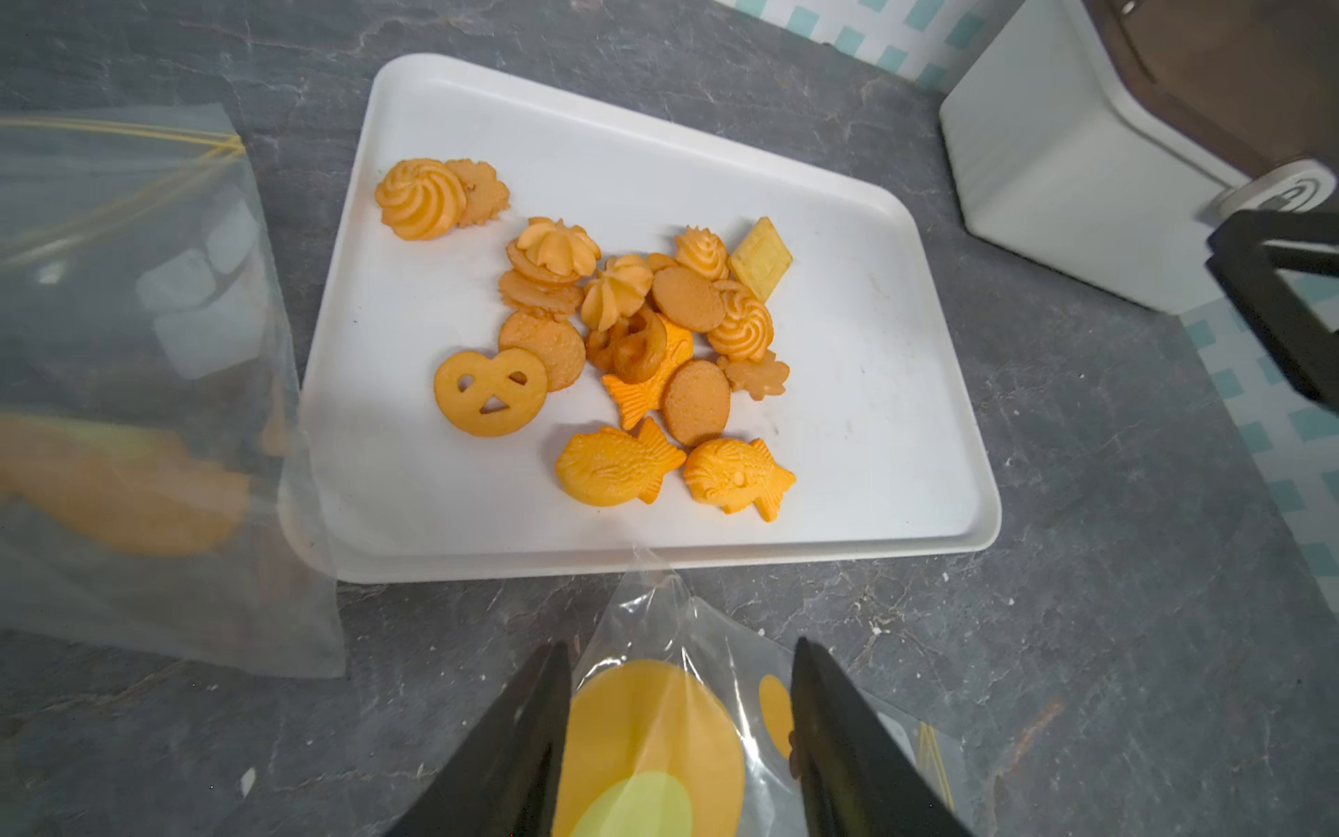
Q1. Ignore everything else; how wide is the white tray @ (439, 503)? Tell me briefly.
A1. Best guess: 26.1cm.

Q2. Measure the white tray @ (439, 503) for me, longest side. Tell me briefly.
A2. About 39.3cm.

